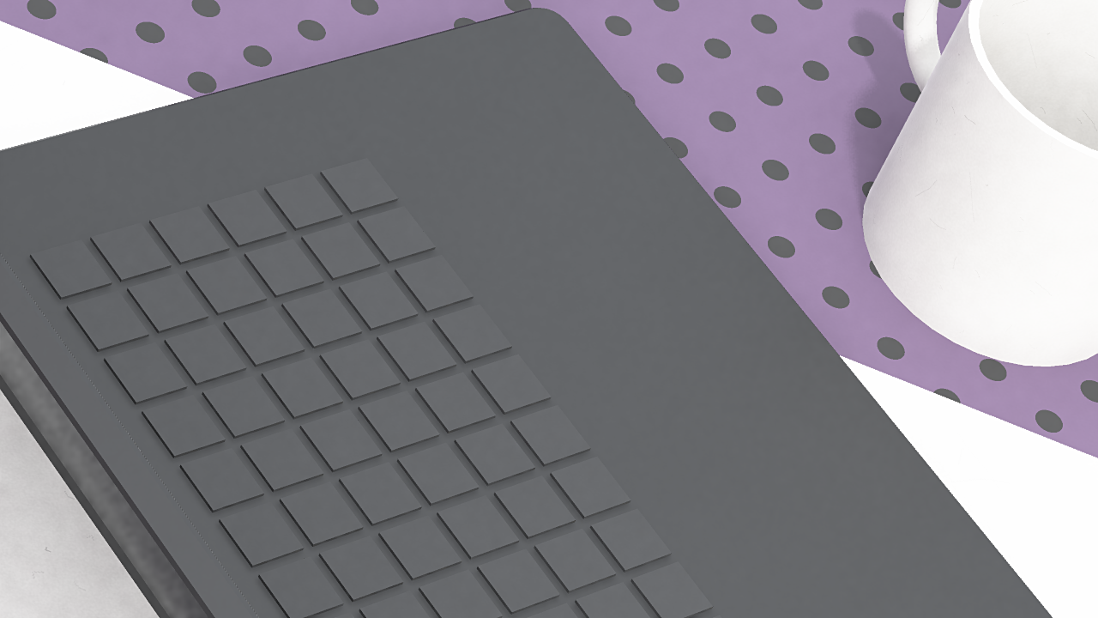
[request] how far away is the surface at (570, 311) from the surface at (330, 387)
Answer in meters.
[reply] 0.08 m
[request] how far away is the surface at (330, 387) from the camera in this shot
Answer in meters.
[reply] 1.16 m
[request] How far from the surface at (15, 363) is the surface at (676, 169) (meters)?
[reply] 0.33 m
